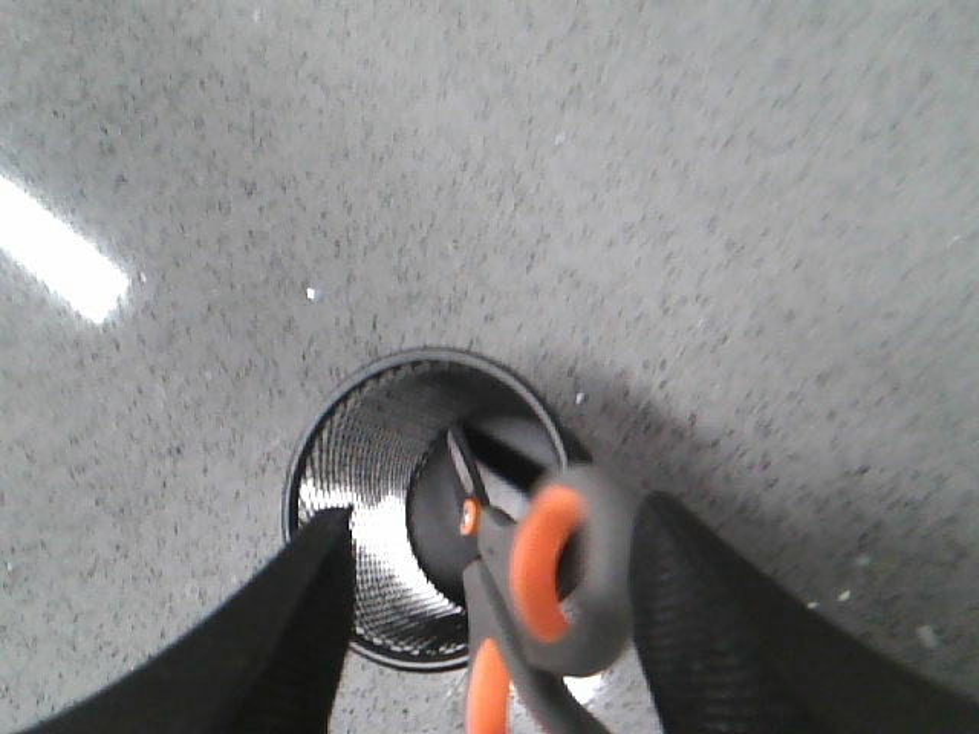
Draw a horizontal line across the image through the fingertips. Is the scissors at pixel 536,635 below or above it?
below

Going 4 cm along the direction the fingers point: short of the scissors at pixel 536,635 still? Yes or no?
no

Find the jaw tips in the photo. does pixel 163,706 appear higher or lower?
lower

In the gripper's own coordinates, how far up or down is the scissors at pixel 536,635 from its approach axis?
down by 3.2 cm

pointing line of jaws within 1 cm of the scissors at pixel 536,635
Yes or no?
no

